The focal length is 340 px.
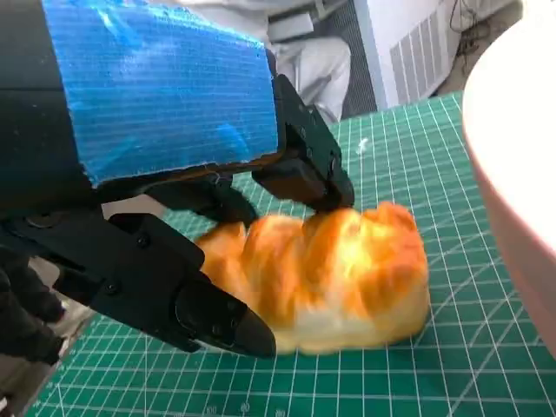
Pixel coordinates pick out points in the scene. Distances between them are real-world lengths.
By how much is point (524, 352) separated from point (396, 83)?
1.439 meters

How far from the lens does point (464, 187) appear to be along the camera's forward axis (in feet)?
0.640

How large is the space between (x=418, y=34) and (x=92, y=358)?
164.1 centimetres

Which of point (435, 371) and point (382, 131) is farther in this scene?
point (382, 131)

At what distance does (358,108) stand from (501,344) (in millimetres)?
1452

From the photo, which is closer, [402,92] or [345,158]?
[345,158]

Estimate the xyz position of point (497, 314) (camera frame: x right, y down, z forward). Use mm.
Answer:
(86, 41, 132)

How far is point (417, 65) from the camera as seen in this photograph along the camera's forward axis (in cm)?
147.9

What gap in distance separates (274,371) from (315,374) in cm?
1.9

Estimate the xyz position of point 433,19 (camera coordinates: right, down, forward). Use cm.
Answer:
(69.8, -85.0, 149.9)

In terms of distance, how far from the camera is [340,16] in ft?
3.899

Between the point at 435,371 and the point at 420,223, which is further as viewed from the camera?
the point at 420,223

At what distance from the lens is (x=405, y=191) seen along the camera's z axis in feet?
0.693

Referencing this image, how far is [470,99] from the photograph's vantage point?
75 mm

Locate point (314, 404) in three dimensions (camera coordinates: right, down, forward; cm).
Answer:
(1.4, 7.4, 13.0)

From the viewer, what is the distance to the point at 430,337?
0.134 metres

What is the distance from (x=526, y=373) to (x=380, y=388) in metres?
0.049

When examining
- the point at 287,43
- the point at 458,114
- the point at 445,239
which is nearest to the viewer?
the point at 445,239

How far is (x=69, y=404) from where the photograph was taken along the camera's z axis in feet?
0.568

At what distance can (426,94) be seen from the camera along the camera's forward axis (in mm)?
1611

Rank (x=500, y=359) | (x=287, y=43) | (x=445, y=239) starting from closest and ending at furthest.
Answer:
(x=500, y=359) < (x=445, y=239) < (x=287, y=43)

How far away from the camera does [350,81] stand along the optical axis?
54.59 inches

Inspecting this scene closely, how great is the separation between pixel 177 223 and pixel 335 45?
1196 mm
